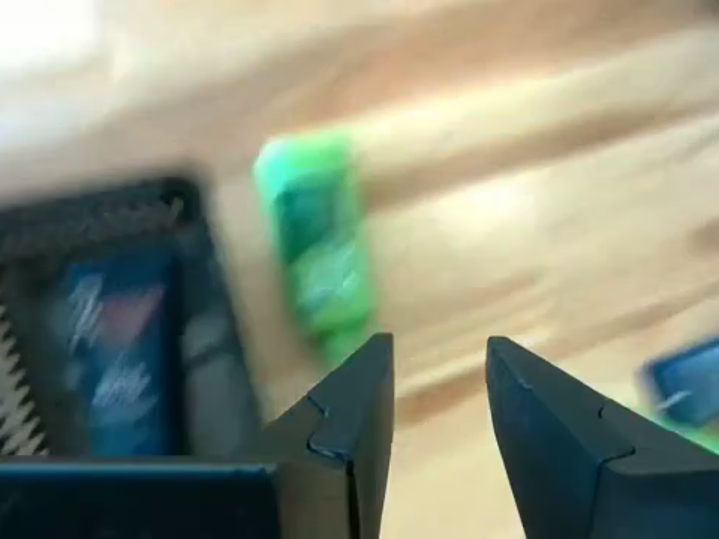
Operator: How much more distant from the viewpoint is point (590, 225) than the green tube at (312, 238) in centimetres? Roughly is fine. Just the number.
Robot: 4
Operator: How far would I have to move to get from the green tube at (312, 238) to point (51, 50) in a straight line in centimetres? Roughly is fine. Just the number.
Robot: 13
Operator: In this picture, how far from the camera is point (57, 431) in centimetres? Roughly is fine. Just the number.
Robot: 22
Operator: Find the depth of point (51, 50). Give it in centimetres. Roughly is fine. Just the number.
Robot: 21
Operator: Guess how far point (54, 452) is from the lens. Give it in centimetres. Roughly is fine. Just the number.
Robot: 22
Operator: How far back from the lens is point (300, 387) in centimetres? Roughly is fine. Just the number.
Robot: 23
Operator: Camera-to-point (481, 208) range in centimetres? Roughly is fine. Just the number.
Robot: 24
Operator: From point (481, 208), how far is point (590, 225) in centimetres? Roughly is fine. Just the number.
Robot: 6
